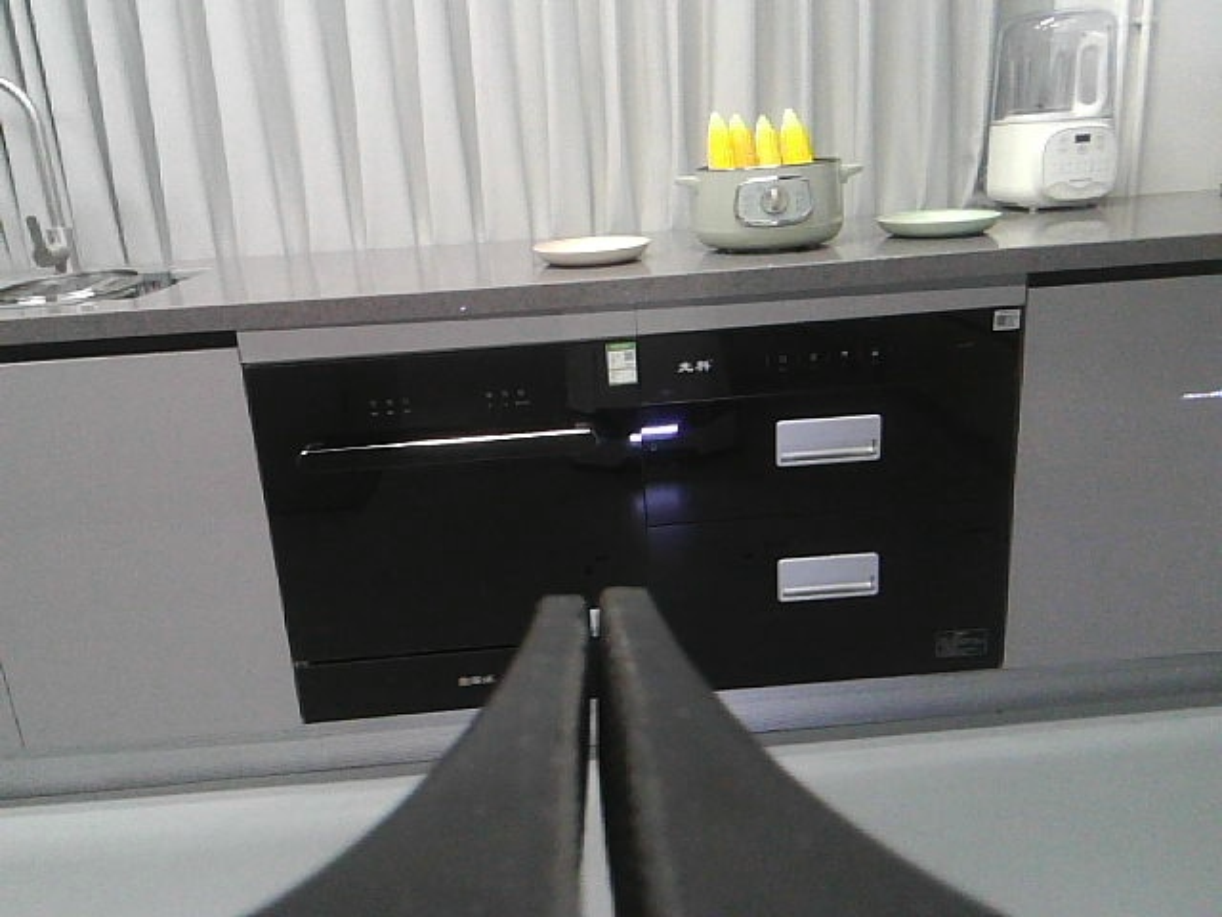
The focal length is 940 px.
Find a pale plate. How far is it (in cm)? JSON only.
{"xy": [590, 249], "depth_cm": 164.1}
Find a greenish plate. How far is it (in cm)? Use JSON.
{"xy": [940, 222], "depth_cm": 151.5}
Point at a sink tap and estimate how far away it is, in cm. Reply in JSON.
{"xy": [56, 239], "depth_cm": 179.9}
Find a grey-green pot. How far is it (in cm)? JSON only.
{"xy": [768, 209], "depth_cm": 146.7}
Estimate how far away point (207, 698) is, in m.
1.553
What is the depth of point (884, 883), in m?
0.060
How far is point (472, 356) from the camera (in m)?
1.416
